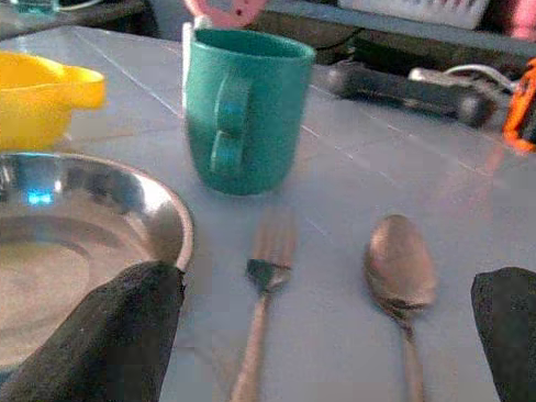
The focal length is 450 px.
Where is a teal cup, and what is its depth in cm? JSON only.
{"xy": [246, 84], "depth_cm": 24.4}
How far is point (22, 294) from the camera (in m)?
0.19
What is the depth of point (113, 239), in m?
0.23
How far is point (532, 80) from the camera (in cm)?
49.4
